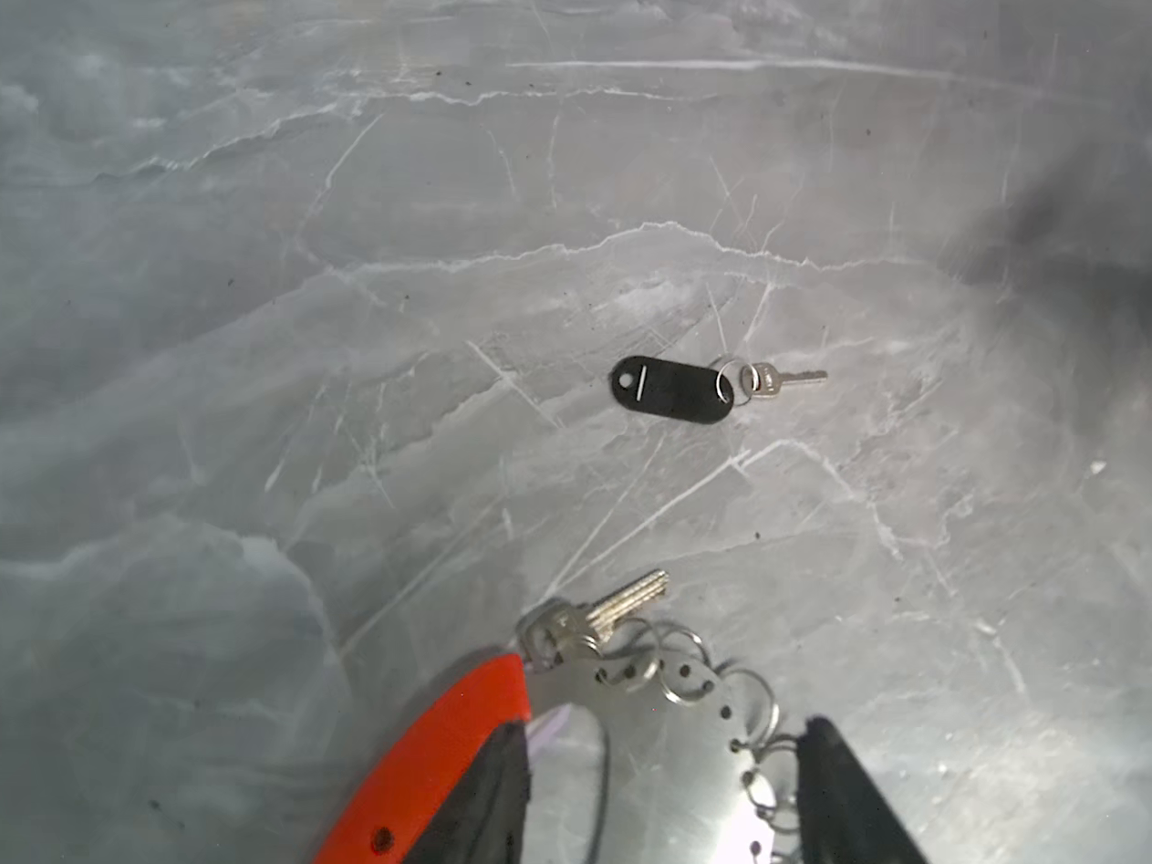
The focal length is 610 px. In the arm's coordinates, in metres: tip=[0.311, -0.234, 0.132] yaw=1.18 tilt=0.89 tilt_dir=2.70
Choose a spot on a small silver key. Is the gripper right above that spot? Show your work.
Small silver key: at (627, 597)
Spot straight below the gripper: (638, 729)
Offset right in the image ~ -0.004 m
Offset up in the image ~ 0.039 m
Image right, in the arm's axes = (cos(yaw), sin(yaw)) = (cos(1.18), sin(1.18)) = (0.381, 0.925)
Image up, in the arm's axes = (-sin(yaw), cos(yaw)) = (-0.925, 0.381)
Move = offset right * image right + offset up * image up = -0.004 * (0.381, 0.925) + 0.039 * (-0.925, 0.381) = (-0.038, 0.011) m
Goal = tip + move = (0.311, -0.234) + (-0.038, 0.011) = (0.273, -0.223) m
Distance to move = sqrt((-0.038)**2 + 0.011**2) = 0.040 m
Lined up (within 0.02 m)? 0.040 >= 0.02, so no
